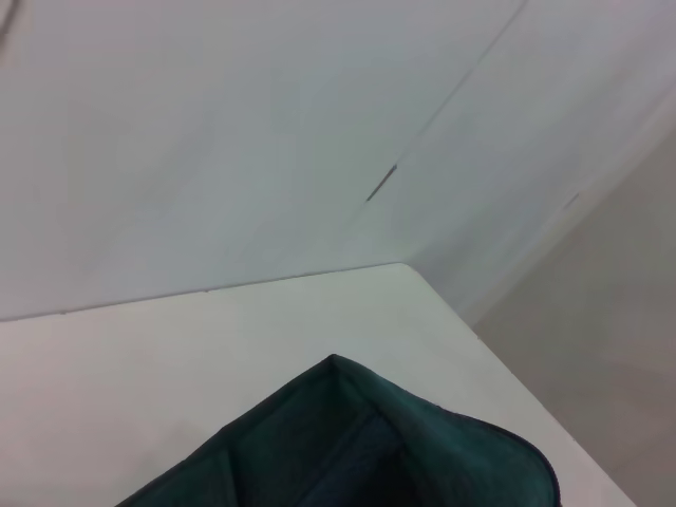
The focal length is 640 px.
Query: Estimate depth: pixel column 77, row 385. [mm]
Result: 393 mm
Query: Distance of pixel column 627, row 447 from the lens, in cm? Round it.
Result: 156 cm
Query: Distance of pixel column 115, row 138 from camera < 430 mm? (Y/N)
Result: Y
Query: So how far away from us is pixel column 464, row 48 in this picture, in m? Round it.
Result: 0.49 m
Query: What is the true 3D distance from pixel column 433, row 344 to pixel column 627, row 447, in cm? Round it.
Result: 108 cm
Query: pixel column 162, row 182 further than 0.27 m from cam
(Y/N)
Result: Y
